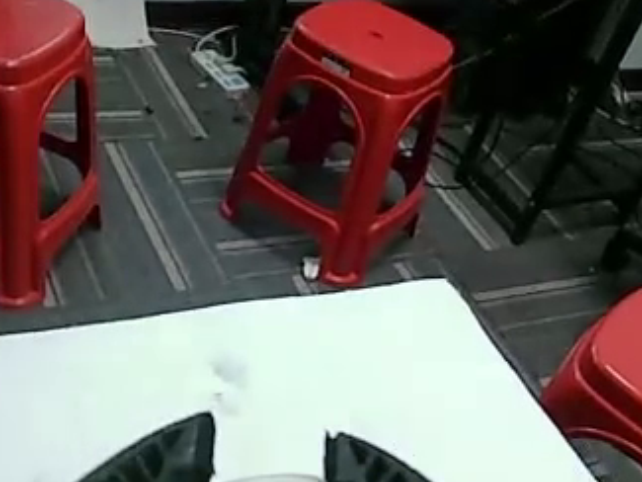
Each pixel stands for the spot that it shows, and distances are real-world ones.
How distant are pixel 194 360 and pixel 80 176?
4.152 ft

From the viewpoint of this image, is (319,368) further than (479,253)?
No

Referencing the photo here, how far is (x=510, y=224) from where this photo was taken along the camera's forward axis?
2.135 m

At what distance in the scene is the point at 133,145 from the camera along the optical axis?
6.509 ft

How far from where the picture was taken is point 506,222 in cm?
213.9

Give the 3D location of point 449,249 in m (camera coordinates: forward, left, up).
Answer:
(2.003, -0.287, -0.021)

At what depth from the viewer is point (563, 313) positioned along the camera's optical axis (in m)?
1.917

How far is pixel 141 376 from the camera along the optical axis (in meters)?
0.579

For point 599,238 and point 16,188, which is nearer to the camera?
point 16,188

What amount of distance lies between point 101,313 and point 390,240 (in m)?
0.668

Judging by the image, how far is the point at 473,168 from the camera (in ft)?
7.405

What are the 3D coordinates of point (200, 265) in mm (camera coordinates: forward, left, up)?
(1728, 235, -48)

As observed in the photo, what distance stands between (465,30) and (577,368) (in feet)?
4.569

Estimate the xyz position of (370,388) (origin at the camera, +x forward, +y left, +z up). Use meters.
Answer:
(0.632, -0.035, -0.106)

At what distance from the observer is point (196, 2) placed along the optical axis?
2375 millimetres

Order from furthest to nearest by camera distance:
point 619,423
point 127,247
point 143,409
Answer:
point 127,247 → point 619,423 → point 143,409

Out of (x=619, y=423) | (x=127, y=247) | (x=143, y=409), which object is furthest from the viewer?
(x=127, y=247)

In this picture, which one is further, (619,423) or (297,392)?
(619,423)

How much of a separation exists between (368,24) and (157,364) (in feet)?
4.047

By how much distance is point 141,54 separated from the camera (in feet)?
7.488

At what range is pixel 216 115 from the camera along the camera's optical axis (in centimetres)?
215.0

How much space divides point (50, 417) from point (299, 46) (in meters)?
1.202

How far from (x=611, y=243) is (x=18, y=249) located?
4.376 feet
